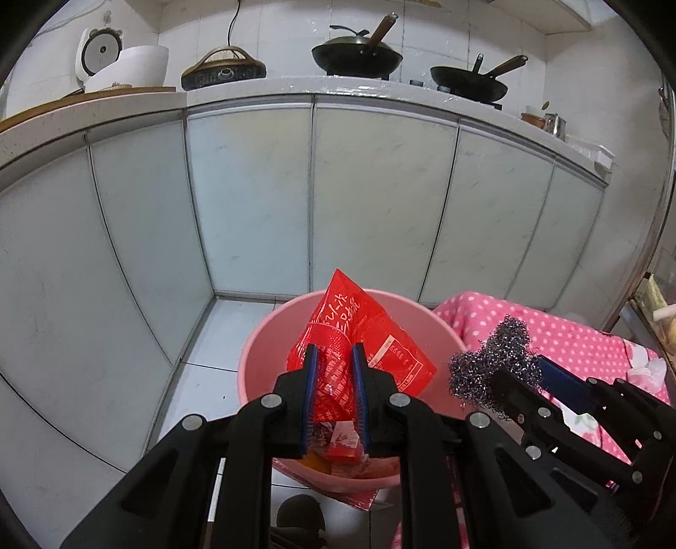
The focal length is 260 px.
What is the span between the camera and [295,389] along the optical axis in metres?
0.09

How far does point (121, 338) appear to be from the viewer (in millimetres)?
418

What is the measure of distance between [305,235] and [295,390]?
726 mm

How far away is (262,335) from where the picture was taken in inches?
9.85

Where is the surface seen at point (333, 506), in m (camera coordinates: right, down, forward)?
(-0.006, 0.511, 0.442)

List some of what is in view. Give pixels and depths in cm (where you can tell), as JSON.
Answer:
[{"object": "red wrapper", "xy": [359, 338]}, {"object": "pink bucket", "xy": [262, 351], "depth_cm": 24.9}]

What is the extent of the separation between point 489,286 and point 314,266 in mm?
669

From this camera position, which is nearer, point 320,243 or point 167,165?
point 167,165

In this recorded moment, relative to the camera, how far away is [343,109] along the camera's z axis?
1.811 ft

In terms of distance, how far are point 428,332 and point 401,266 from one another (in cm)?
58.7

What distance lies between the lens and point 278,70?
2.833 feet

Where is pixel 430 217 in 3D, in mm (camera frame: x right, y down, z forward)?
(284, -207, 730)

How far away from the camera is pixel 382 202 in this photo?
2.328 ft

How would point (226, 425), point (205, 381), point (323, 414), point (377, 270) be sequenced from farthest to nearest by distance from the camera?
1. point (377, 270)
2. point (205, 381)
3. point (323, 414)
4. point (226, 425)

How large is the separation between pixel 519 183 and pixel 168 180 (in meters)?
1.04

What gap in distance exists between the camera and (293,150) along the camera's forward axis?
623mm

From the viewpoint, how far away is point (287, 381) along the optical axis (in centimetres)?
9.2

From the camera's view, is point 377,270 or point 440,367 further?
point 377,270
